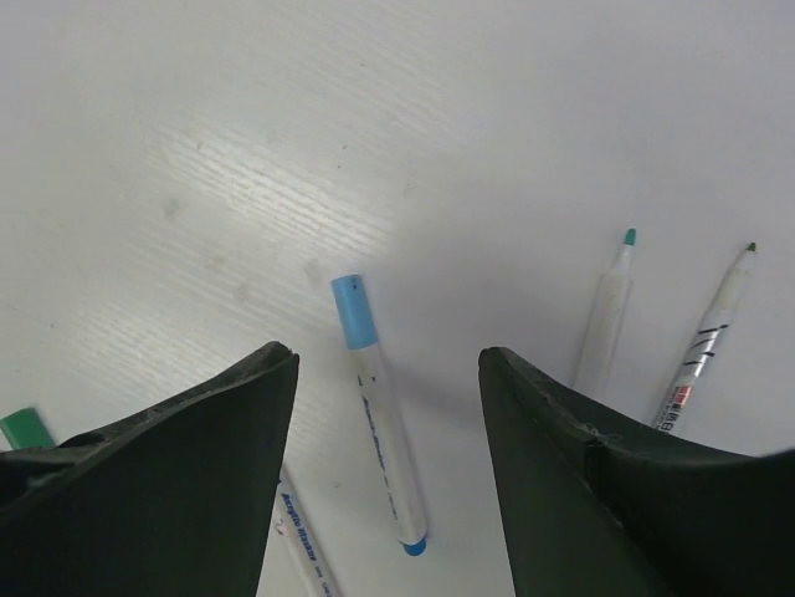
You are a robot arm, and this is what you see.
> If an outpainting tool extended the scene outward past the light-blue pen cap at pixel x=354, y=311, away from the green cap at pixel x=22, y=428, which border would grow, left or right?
Right.
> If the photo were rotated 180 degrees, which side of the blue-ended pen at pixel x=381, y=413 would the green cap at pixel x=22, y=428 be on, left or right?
Right.
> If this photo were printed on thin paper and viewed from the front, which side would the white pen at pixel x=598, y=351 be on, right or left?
Right.
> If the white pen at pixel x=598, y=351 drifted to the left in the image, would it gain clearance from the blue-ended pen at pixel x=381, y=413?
No.
